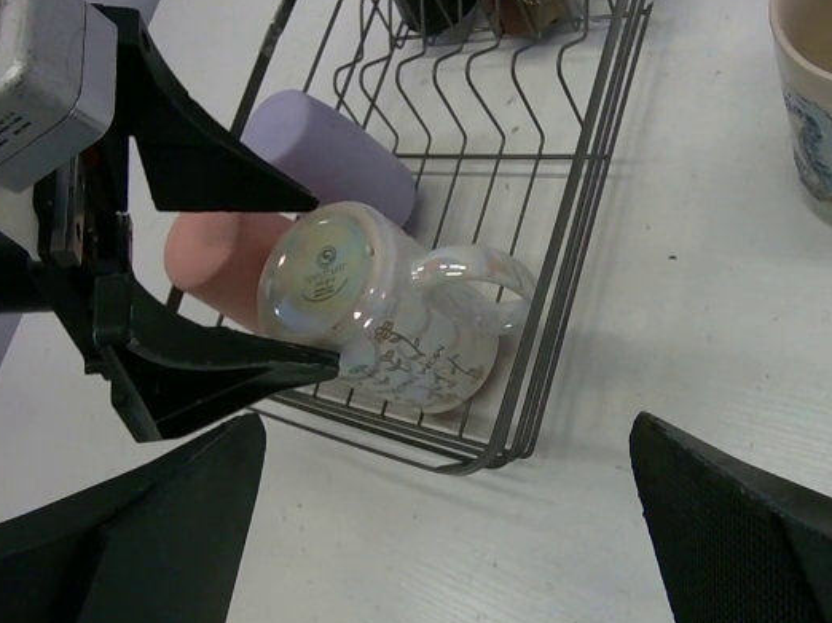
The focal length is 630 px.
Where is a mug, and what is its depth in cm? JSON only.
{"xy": [349, 286], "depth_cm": 29.3}
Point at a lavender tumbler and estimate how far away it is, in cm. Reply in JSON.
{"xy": [303, 137], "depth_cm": 36.4}
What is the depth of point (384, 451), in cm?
42.4
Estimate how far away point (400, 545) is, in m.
0.397
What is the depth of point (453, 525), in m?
0.384
